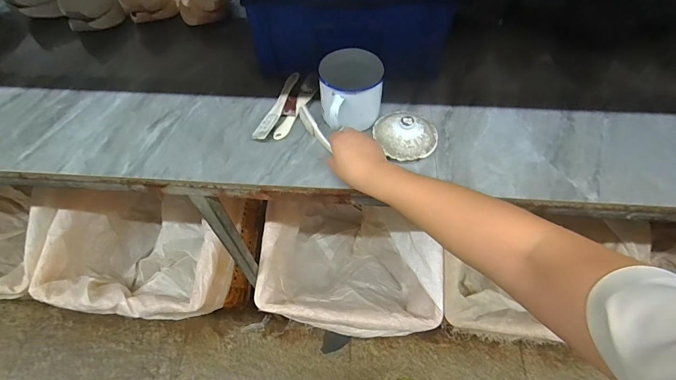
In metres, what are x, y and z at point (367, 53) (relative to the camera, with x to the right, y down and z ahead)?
(0.045, -0.210, 0.527)

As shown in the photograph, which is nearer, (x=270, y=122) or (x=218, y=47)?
(x=270, y=122)

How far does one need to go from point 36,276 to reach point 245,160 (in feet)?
2.60

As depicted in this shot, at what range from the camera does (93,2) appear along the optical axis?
731 millimetres

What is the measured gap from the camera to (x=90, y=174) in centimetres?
54.4

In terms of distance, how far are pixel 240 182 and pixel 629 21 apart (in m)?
0.82

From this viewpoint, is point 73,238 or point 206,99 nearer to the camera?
point 206,99

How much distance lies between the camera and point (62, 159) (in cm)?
56.1

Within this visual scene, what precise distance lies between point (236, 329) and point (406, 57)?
1179 millimetres

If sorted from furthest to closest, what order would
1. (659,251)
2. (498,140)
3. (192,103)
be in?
(659,251), (192,103), (498,140)

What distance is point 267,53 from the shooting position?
23.67 inches

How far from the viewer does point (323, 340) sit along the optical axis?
4.225ft

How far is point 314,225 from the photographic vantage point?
129.6 centimetres

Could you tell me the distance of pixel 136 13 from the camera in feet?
2.35

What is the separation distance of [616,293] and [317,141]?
1.413 ft

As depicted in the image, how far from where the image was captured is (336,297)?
95.7 centimetres

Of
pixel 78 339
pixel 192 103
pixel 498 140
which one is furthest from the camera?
pixel 78 339

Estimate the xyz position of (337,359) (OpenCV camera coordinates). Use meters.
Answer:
(-0.001, 0.619, 1.254)

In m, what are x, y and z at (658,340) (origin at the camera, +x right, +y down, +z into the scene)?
(0.174, 0.082, 0.187)

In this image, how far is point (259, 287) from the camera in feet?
2.87

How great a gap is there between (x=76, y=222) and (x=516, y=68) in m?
1.19

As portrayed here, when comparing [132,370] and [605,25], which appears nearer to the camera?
[605,25]

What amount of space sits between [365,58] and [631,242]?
32.98 inches
